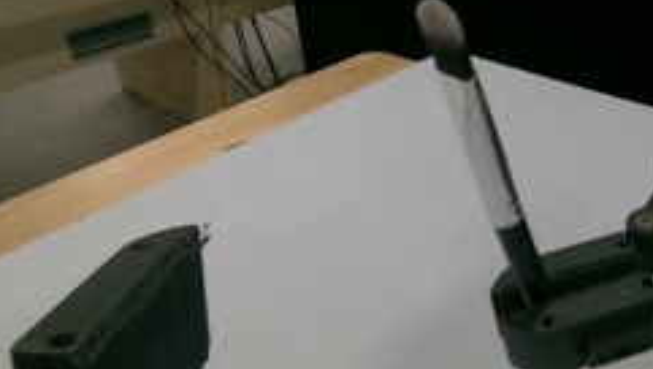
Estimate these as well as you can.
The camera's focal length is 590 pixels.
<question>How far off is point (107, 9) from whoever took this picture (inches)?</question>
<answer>57.1 inches</answer>
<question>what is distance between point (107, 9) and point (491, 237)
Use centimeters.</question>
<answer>133.5 centimeters</answer>
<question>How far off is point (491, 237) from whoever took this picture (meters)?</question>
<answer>0.348 meters</answer>
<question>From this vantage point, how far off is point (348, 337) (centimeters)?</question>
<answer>28.6 centimeters</answer>
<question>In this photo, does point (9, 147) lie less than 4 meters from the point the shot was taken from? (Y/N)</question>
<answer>Y</answer>
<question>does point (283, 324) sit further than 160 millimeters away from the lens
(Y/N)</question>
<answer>Y</answer>
